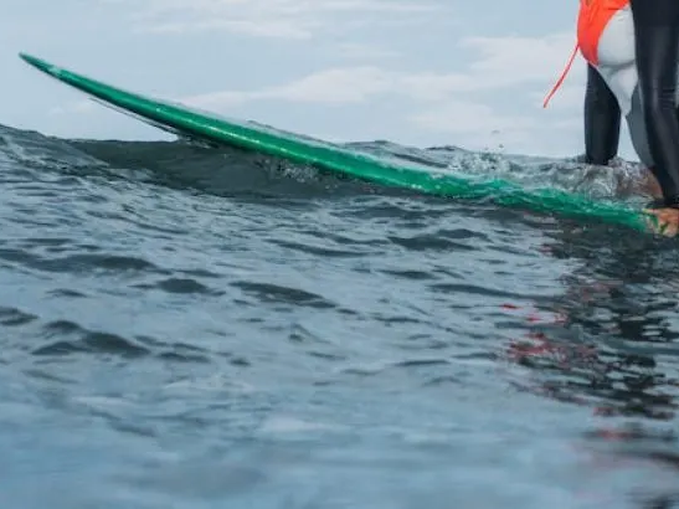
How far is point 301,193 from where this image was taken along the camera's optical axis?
5.84 metres

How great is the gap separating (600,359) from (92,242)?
6.80ft

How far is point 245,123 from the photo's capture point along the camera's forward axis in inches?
247

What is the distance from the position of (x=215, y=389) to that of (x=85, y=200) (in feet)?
9.27

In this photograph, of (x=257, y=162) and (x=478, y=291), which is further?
(x=257, y=162)

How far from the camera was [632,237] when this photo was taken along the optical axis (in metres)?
5.19

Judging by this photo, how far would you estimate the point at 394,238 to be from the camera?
195 inches

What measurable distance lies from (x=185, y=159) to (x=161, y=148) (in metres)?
0.32

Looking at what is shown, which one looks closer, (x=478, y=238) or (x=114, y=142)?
(x=478, y=238)

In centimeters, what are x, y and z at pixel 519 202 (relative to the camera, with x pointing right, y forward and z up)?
(90, 567, 26)

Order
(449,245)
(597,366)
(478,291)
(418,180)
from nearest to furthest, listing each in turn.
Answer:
(597,366), (478,291), (449,245), (418,180)

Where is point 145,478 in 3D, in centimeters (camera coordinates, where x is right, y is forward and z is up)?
(-32, 183, -37)

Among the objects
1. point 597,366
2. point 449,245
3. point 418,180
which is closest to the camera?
point 597,366

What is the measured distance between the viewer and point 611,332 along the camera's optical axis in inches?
133

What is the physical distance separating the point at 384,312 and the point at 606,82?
8.74 feet

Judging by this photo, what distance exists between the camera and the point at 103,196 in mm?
5291

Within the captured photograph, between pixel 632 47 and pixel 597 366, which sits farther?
pixel 632 47

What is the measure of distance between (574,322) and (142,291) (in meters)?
1.37

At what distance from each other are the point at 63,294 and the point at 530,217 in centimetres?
275

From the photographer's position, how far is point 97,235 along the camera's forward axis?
4387 mm

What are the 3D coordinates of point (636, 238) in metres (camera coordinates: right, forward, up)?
(1.35, 5.16, 0.07)

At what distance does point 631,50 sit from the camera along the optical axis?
17.3 feet

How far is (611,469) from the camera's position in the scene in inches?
74.2
